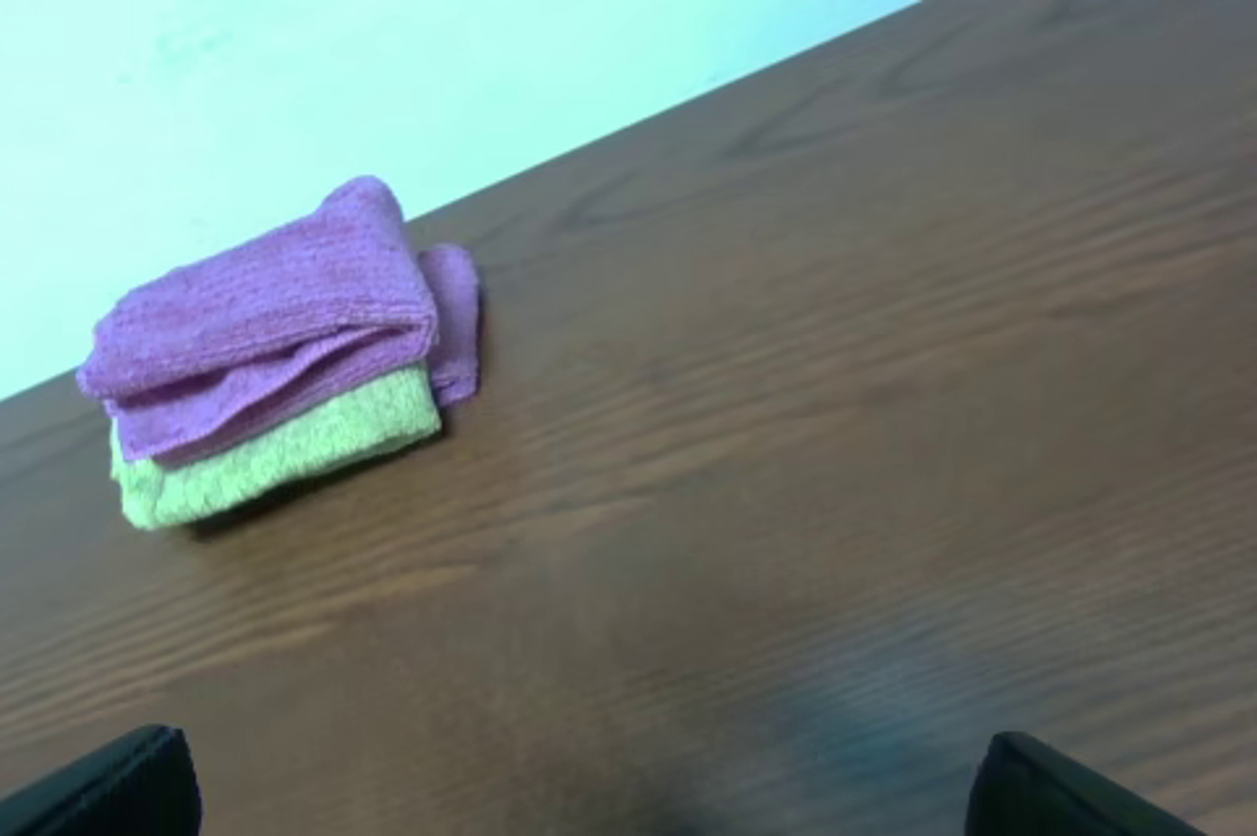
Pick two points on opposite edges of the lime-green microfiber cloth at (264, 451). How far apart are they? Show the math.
Real size ≈ 14.1 cm
Edge pixels: (120, 484), (436, 412)
Apparent size = sqrt((436 - 120)^2 + (484 - 412)^2) = 324 px
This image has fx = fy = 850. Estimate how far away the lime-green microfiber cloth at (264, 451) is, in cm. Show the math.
Distance from the camera = focal length * real size / apparent size = 850 * 14.1 / 324 = 37.0 cm
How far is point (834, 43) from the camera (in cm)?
57.2
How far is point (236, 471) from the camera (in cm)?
37.0
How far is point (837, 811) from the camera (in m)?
0.22
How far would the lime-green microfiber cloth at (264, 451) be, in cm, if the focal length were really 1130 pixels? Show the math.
Distance from the camera = focal length * real size / apparent size = 1130 * 14.1 / 324 = 49.2 cm
